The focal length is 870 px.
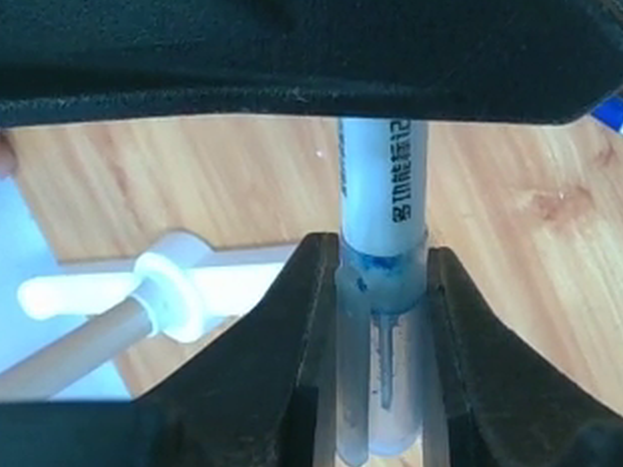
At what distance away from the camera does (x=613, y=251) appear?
313 mm

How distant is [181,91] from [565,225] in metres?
0.257

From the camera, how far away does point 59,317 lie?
2.134 ft

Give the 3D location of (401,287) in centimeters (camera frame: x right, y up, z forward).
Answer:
(1.2, -0.7, 11.8)

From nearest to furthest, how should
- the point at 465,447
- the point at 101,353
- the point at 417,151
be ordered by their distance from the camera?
1. the point at 465,447
2. the point at 417,151
3. the point at 101,353

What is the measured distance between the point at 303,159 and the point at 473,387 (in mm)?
323

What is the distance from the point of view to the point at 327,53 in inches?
3.45

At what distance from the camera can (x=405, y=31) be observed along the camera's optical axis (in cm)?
8.5

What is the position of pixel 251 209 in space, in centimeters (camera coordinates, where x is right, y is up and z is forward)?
(-3.0, 1.3, 44.8)

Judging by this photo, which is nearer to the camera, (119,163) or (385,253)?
(385,253)

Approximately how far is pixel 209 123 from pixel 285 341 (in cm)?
34.8

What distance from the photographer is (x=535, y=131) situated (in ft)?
1.014

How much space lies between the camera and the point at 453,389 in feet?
0.277

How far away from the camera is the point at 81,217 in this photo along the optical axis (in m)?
0.578

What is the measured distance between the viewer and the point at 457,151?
33.9 centimetres

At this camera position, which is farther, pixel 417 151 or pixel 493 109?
pixel 417 151

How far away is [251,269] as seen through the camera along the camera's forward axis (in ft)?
1.448

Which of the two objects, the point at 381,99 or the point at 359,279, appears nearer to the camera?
the point at 381,99

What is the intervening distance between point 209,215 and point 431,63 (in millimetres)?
397

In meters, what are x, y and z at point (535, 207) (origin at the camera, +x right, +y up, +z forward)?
(0.086, 0.010, 0.327)

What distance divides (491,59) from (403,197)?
30mm

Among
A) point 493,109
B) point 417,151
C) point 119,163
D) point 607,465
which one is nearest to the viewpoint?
point 607,465

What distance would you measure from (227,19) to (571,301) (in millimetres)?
282
